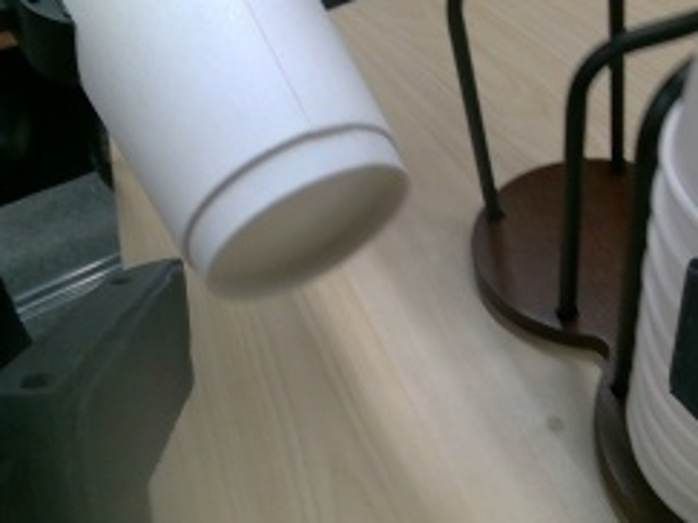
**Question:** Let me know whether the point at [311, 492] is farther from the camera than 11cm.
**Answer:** Yes

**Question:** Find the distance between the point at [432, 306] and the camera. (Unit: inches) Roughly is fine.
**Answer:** 11in

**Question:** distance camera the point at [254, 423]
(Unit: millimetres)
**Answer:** 257mm

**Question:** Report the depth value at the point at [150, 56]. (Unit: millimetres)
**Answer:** 154mm

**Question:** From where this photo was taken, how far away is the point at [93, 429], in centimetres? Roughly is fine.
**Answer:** 7cm

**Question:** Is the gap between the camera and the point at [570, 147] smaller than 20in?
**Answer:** Yes

